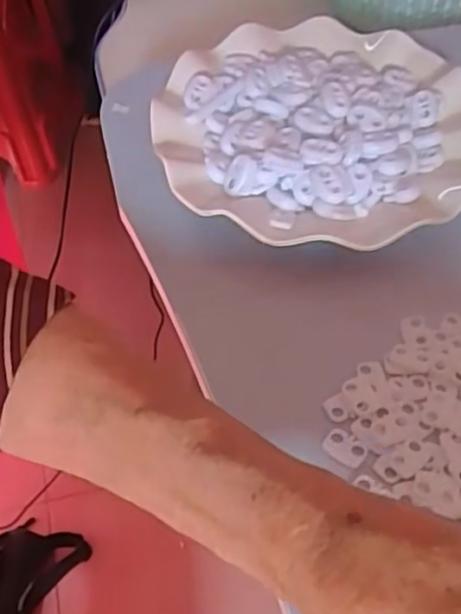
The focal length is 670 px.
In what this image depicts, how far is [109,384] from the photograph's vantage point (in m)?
0.235

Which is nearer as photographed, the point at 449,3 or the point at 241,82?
the point at 241,82

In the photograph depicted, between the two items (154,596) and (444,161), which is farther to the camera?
(154,596)

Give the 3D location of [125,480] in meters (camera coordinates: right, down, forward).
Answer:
(-0.037, 0.061, 0.236)

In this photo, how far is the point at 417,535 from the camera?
0.167m

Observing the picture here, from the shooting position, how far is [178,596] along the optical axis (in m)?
0.924

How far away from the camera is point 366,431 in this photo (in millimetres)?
280

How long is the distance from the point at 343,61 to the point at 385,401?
0.219 meters

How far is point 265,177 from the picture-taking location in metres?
0.346

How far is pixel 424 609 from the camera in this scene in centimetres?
15.5

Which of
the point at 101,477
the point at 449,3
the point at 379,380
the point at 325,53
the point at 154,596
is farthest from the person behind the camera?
the point at 154,596

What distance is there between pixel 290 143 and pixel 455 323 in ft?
0.410

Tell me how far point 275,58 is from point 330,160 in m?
0.102

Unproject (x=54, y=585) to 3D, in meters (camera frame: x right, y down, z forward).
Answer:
(-0.252, 0.402, 0.955)

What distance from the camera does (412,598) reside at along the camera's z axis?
0.157 metres

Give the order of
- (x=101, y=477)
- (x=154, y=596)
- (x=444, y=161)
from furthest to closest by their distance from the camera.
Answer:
(x=154, y=596)
(x=444, y=161)
(x=101, y=477)

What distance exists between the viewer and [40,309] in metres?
0.265

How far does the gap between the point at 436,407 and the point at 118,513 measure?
2.614 ft

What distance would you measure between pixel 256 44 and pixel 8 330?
0.246m

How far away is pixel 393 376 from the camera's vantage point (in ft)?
0.973

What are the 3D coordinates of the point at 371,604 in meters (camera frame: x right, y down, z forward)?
(0.034, 0.073, 0.159)

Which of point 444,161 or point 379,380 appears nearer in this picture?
point 379,380

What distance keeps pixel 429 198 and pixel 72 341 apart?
19.9 cm
